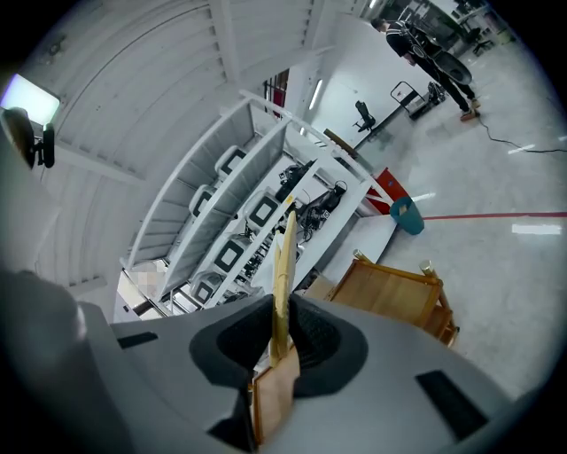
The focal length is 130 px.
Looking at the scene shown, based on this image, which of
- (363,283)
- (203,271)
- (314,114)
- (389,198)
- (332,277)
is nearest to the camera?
(363,283)

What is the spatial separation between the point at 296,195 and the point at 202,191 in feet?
2.439

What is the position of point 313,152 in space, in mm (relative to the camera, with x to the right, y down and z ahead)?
(329, -847, 1321)

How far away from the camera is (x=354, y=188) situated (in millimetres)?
1114

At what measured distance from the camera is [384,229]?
1.041 metres

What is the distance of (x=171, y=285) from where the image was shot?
957 millimetres

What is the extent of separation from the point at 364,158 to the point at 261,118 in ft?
10.597

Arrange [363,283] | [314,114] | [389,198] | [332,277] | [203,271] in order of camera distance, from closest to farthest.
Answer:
[363,283] → [389,198] → [203,271] → [332,277] → [314,114]

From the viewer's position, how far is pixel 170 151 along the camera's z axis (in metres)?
1.301

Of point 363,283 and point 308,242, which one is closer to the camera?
point 363,283

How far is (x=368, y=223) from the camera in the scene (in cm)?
131.0

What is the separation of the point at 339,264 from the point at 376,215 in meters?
0.652

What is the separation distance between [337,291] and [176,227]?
5.340 ft

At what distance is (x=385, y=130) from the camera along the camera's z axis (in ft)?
9.188

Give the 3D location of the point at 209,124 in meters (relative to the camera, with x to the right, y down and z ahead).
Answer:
(-1.035, -1.486, 1.463)

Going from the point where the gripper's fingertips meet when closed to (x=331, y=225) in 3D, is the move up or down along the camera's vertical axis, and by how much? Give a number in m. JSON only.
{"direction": "up", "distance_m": 0.086}

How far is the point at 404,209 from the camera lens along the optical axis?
34.62 inches

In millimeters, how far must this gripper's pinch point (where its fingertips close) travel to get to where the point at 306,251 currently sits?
1029

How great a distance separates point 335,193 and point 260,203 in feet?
2.415

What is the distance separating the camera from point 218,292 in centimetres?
85.4

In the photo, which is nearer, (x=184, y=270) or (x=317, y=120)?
(x=184, y=270)

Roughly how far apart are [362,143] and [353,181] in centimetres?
394.5

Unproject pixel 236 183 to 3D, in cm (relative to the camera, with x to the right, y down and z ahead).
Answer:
(-36.5, -36.5, 100.3)

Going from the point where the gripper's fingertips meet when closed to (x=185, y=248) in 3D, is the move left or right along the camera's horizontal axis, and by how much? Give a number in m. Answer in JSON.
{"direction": "left", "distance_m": 0.694}

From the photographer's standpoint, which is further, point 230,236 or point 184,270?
point 184,270

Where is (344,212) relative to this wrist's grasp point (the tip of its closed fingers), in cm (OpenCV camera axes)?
(48.8, -19.0, 88.7)

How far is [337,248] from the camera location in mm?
1532
